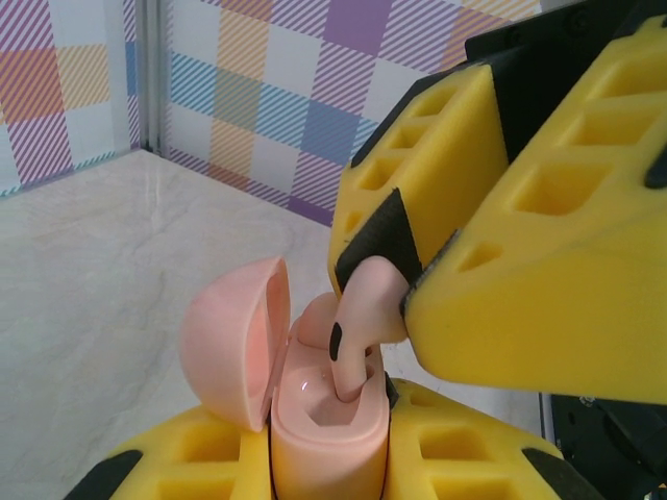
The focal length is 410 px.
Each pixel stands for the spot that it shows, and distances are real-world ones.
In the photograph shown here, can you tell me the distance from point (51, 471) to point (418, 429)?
13.39 inches

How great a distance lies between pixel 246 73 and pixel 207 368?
0.694 metres

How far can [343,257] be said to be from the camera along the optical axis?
0.257 ft

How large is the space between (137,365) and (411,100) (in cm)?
37.1

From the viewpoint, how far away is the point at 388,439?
0.068 metres

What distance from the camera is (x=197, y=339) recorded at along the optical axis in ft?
0.221

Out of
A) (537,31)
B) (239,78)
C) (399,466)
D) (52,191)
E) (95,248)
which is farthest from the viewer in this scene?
(239,78)

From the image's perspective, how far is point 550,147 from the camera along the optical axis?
6.3 cm

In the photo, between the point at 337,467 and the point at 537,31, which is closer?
the point at 337,467

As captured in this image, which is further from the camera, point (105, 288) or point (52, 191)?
point (52, 191)

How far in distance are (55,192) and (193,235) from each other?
8.11 inches

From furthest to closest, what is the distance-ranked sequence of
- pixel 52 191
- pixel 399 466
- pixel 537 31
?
1. pixel 52 191
2. pixel 537 31
3. pixel 399 466

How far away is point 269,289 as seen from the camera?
0.249 ft

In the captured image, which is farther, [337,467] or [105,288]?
[105,288]

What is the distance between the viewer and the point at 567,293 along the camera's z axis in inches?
2.05

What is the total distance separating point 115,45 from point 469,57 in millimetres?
703

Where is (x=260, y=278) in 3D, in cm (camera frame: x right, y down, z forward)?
(-1.2, 0.5, 7.5)

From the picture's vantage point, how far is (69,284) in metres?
0.441

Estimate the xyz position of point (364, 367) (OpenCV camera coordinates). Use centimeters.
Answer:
(0.7, 2.1, 7.5)

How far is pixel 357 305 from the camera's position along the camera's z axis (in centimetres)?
7.0

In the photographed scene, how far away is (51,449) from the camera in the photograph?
0.308 m

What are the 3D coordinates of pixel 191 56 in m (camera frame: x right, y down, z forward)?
(-0.233, -0.333, 0.696)

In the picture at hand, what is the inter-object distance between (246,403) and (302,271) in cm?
48.8
